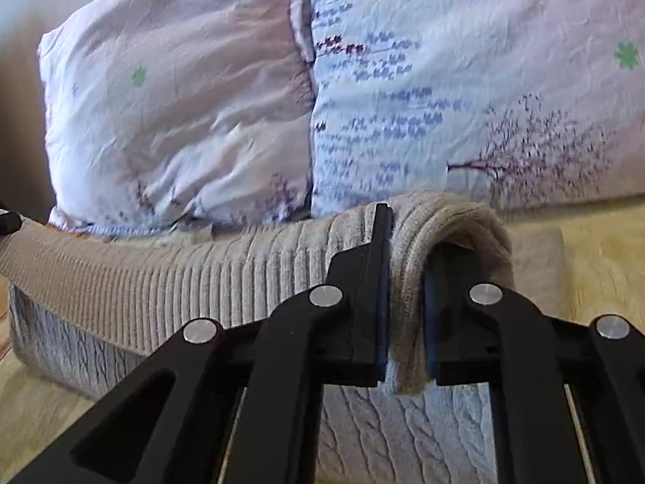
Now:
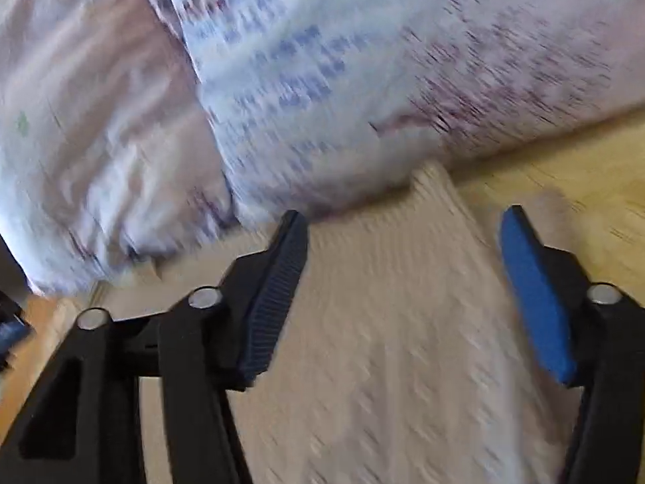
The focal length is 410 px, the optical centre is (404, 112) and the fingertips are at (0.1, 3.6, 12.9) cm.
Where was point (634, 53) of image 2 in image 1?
[629, 156]
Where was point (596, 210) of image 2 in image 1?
[582, 252]
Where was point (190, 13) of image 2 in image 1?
[329, 47]
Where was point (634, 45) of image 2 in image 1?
[630, 150]
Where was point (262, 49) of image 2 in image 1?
[385, 90]
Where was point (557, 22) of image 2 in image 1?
[584, 124]
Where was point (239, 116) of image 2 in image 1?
[347, 132]
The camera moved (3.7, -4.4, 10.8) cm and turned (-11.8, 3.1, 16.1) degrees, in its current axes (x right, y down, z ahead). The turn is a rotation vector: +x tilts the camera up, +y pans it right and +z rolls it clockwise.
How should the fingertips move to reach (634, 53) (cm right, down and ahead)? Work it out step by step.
Same point in image 1: (629, 156)
Lens distortion: too large to triangulate
Depth ≈ 20.5 cm
Right of the camera ≈ 13.0 cm
Down from the camera ≈ -3.3 cm
From the fingertips = (right, down, depth) - fingertips = (13.0, -3.3, 20.5) - (0.1, 3.6, 12.9) = (12.9, -6.9, 7.6) cm
Between the fingers? no
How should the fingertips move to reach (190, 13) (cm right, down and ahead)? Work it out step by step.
Same point in image 1: (329, 47)
Lens distortion: too large to triangulate
Depth ≈ 27.2 cm
Right of the camera ≈ -16.1 cm
Down from the camera ≈ -7.4 cm
From the fingertips = (right, down, depth) - fingertips = (-16.1, -7.4, 27.2) - (0.1, 3.6, 12.9) = (-16.2, -11.0, 14.3) cm
Between the fingers? no
